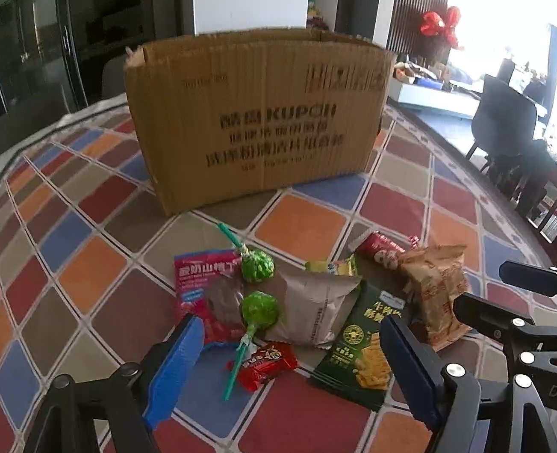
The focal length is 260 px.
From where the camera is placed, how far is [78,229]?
0.778 feet

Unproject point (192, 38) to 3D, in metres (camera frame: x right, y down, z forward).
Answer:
(-0.102, -0.219, 0.236)

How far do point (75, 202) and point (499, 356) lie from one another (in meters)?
0.491

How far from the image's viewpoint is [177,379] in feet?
0.250

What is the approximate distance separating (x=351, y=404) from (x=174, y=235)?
0.667ft

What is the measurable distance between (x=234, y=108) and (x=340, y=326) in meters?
0.182

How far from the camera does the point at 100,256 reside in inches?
8.43

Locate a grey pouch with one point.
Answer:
(316, 306)

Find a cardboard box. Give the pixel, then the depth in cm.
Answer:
[258,118], 20.1 cm

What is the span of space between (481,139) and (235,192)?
1493 millimetres

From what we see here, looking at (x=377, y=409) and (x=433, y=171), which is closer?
(x=377, y=409)

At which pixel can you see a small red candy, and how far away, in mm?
(266, 362), 145 mm

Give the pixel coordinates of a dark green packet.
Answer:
(362, 349)

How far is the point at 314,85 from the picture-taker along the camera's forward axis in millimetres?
192

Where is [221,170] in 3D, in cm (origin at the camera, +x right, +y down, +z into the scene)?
(-5.1, -5.1, 22.8)

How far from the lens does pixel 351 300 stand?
0.628 ft

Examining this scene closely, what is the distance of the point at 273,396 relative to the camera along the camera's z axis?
14.3 cm

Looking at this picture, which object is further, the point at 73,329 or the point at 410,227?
the point at 410,227

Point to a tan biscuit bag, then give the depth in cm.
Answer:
[435, 293], 16.0 cm

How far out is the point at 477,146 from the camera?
3.764ft

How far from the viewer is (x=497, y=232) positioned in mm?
245

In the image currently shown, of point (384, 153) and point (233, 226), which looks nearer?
point (233, 226)

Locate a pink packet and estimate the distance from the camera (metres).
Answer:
(204, 293), 0.177 metres
